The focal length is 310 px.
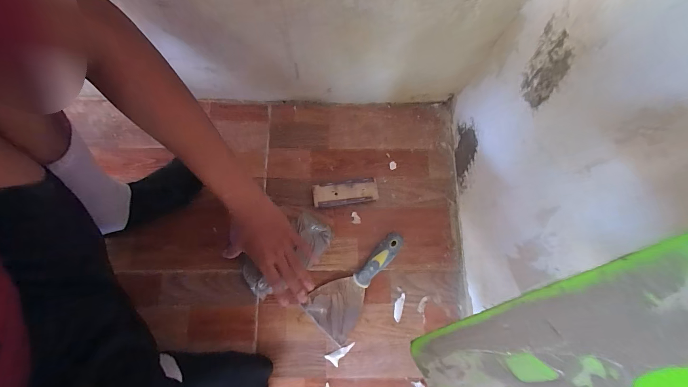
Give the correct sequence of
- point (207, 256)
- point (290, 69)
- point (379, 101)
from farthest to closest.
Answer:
point (379, 101)
point (207, 256)
point (290, 69)

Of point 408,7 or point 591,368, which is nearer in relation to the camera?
point 591,368

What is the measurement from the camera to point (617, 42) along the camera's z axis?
0.25 meters

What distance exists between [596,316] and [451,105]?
55.1 centimetres

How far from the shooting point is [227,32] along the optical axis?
0.42 metres

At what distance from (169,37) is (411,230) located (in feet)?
1.57

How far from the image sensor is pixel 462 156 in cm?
55.8

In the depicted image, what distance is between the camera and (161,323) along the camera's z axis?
538 millimetres

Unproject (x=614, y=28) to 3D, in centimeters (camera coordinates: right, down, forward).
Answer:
(21.9, -13.3, 25.4)

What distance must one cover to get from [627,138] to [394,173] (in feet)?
1.24

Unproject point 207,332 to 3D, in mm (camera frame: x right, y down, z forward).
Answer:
(-232, 237, 534)

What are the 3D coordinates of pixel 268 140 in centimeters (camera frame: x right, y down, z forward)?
(-14.8, -10.4, 61.4)

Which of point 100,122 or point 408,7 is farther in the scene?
point 100,122

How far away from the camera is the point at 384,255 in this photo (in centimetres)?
53.7

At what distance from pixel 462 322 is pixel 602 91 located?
0.25m

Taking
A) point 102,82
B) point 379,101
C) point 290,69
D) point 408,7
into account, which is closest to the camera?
point 102,82

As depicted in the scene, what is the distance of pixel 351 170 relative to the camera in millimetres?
604

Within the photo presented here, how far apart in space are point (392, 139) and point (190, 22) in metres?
0.38

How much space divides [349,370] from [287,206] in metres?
0.30

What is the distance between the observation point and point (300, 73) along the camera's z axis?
0.52 m

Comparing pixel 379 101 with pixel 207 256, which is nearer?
pixel 207 256

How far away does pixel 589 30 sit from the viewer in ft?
0.92

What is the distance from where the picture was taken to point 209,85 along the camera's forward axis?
55.7 cm
